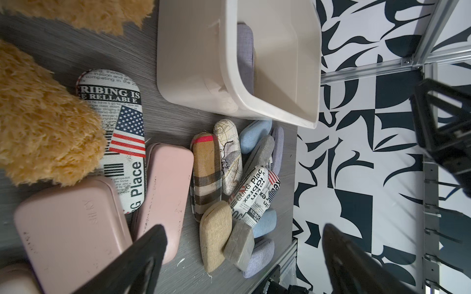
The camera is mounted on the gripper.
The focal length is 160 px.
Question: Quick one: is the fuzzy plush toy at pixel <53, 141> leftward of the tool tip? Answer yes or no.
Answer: yes

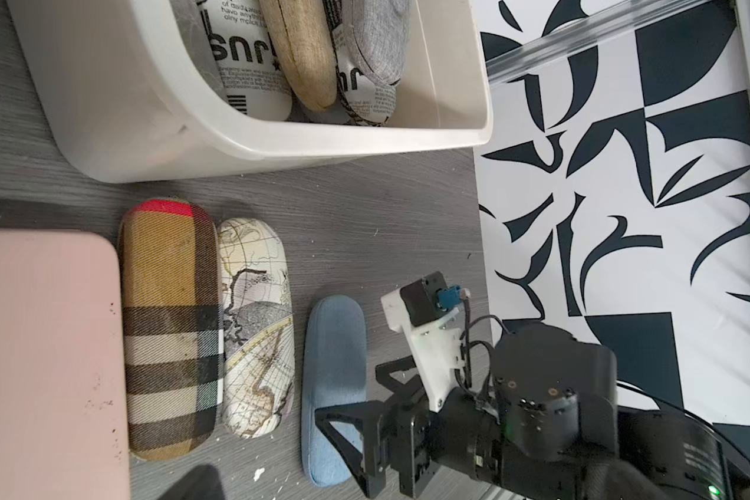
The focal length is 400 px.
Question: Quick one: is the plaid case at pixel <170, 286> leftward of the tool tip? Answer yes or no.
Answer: yes

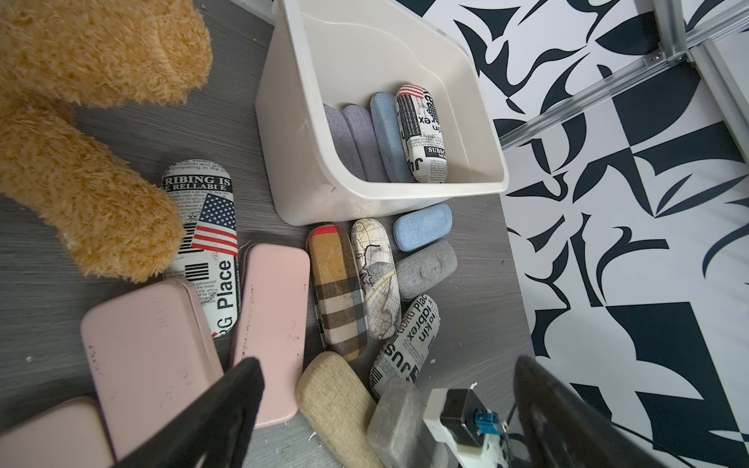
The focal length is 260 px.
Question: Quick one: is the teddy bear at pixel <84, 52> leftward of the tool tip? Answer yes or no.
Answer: yes

